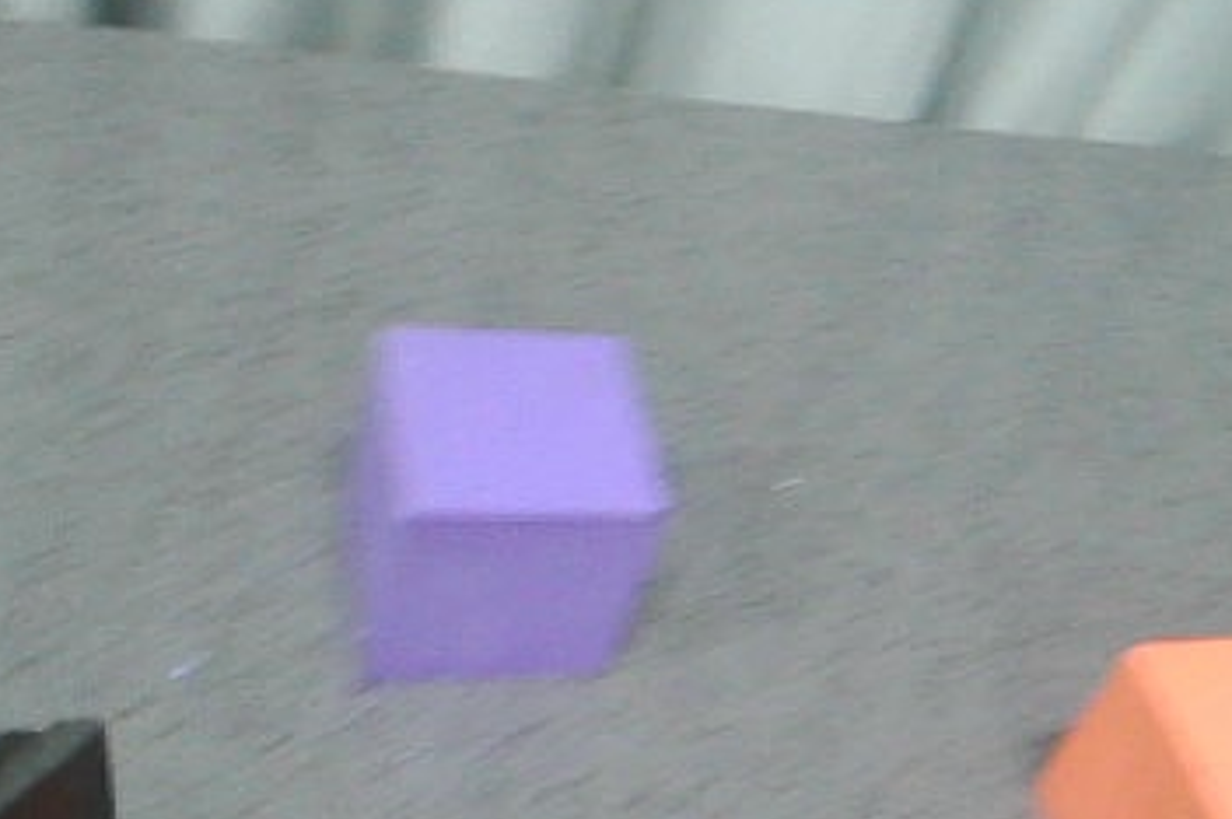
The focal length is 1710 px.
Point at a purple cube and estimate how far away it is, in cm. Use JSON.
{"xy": [512, 502], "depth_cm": 38.0}
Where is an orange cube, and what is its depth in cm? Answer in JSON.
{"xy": [1219, 792], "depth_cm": 37.5}
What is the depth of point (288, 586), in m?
0.422
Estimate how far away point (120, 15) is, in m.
0.589
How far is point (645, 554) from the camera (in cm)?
39.9
